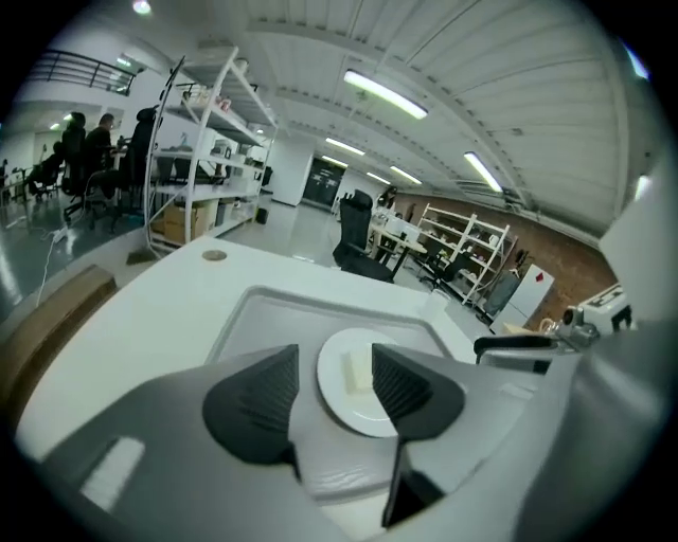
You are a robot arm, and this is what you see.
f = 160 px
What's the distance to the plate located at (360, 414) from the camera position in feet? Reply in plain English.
Depth: 0.4 feet.
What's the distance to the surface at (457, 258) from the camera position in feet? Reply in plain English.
Depth: 7.5 feet.
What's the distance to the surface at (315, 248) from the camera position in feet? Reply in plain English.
Depth: 7.1 feet.
